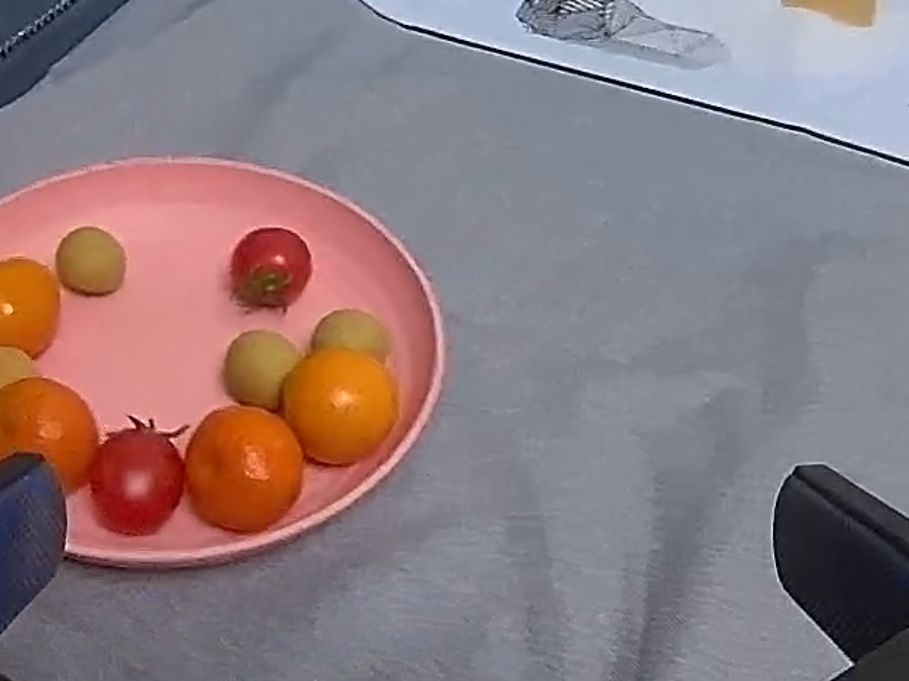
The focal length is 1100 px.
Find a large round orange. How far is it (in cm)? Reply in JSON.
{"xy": [240, 448], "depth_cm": 31.9}
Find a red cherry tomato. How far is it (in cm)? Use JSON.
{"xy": [272, 257], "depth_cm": 40.2}
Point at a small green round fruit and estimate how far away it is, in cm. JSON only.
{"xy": [256, 363], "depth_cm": 36.2}
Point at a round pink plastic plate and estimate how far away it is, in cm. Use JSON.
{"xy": [142, 350], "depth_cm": 38.4}
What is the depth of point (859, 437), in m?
0.381
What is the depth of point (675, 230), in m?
0.472
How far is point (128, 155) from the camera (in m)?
0.463
